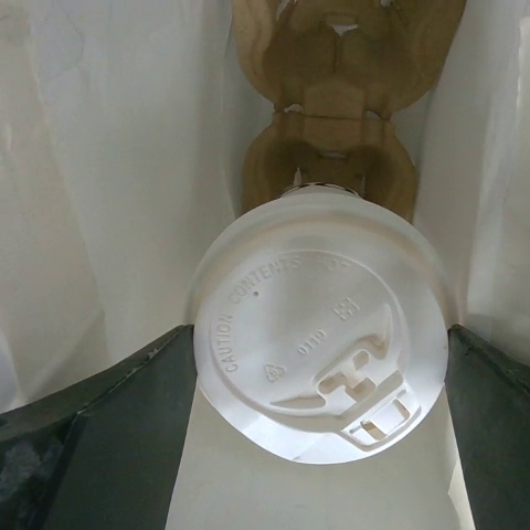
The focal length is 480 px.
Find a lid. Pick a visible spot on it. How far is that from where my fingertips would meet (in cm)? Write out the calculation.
Where the fingertips would meet: pixel (319, 329), depth: about 14.9 cm
Lid: pixel (322, 315), depth: about 14.2 cm
Ahead = object depth - fingertip depth = 14.2 - 14.9 = -0.7 cm
Right of the fingertips: about 0.1 cm
Down from the fingertips: about -0.5 cm
Distance = sqrt(ahead^2 + right^2 + down^2) = sqrt((-0.7)^2 + 0.1^2 + (-0.5)^2) = 0.9 cm
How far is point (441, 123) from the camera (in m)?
0.25
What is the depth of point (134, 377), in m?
0.10
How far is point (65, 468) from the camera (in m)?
0.07
